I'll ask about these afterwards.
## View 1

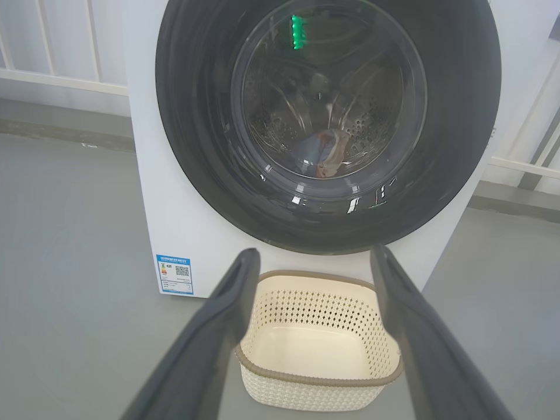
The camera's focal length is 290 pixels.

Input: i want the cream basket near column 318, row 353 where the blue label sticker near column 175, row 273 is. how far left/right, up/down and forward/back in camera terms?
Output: Left by 29.2 cm, up by 16.3 cm, forward by 0.1 cm.
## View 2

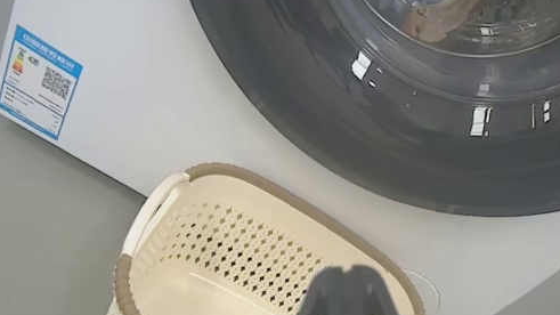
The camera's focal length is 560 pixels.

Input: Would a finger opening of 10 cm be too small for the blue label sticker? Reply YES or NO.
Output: NO.
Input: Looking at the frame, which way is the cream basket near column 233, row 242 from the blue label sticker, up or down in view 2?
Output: Down.
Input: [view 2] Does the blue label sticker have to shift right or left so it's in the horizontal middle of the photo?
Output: Right.
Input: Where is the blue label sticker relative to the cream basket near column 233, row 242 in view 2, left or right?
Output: Left.
